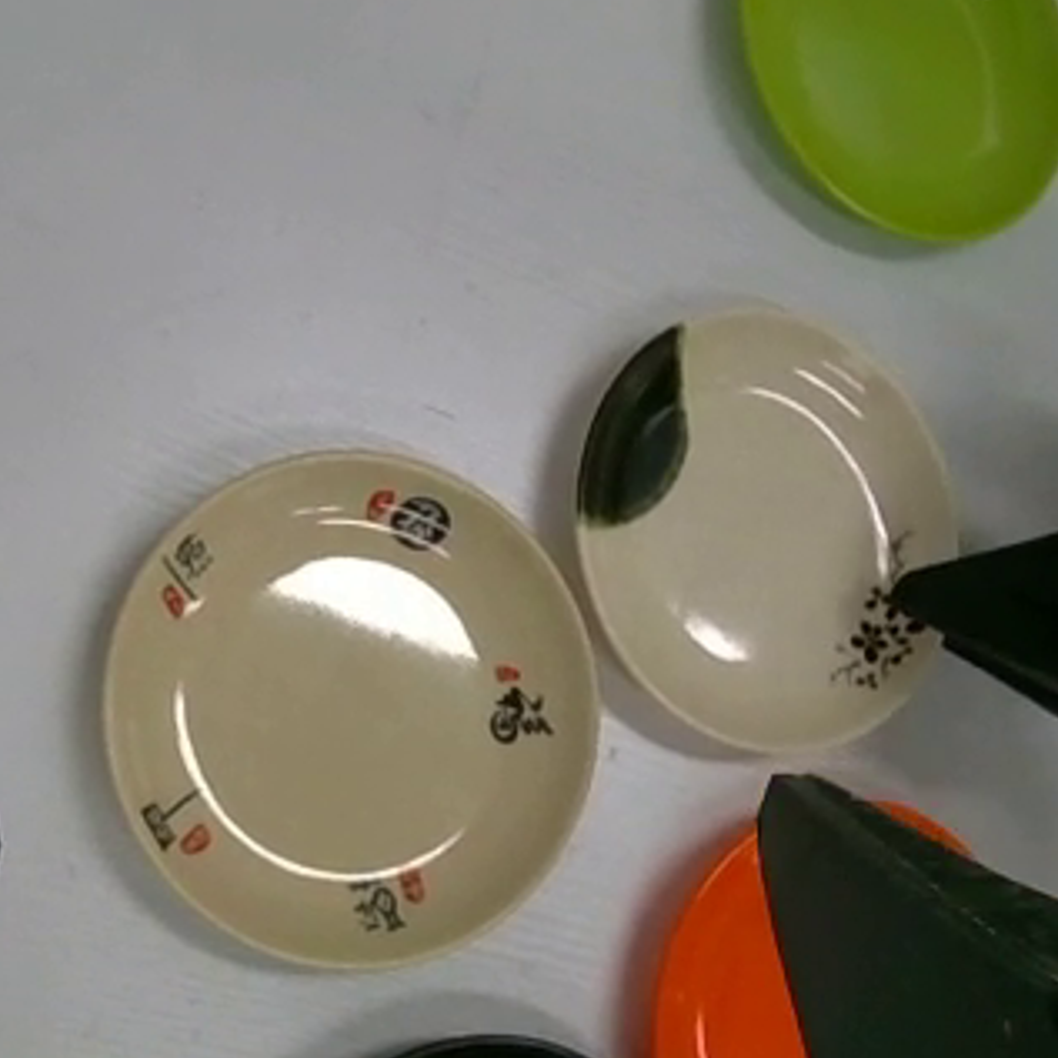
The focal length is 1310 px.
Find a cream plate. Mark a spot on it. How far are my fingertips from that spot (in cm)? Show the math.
Where the fingertips would meet: at (368, 802), depth ≈ 14.9 cm
Cream plate: at (762, 472), depth ≈ 45.2 cm
Ahead = object depth − fingertip depth = 45.2 − 14.9 = 30.3 cm
Right of the fingertips ≈ 12.5 cm
Down from the fingertips ≈ -8.1 cm
Distance = √(ahead² + right² + down²) = √(30.3² + 12.5² + (-8.1)²) = 33.8 cm
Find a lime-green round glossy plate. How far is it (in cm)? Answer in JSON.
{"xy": [902, 25], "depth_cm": 48.9}
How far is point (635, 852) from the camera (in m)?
0.423
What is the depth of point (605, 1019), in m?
0.412
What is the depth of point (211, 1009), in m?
0.372
